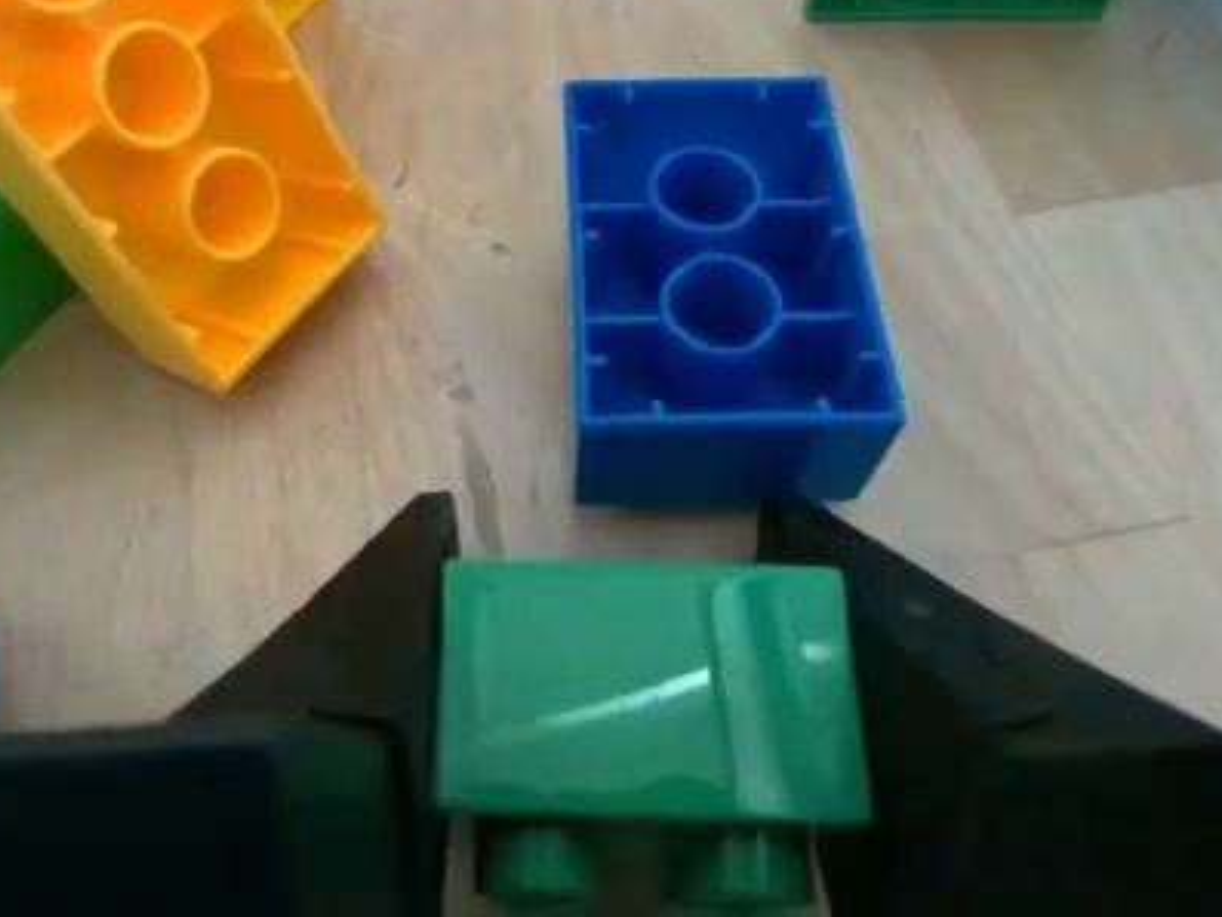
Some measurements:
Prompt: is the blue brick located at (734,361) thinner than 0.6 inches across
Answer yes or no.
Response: no

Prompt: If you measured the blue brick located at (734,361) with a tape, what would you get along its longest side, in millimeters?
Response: 50 millimeters, roughly.

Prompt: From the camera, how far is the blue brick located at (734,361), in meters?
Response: Roughly 0.100 meters.

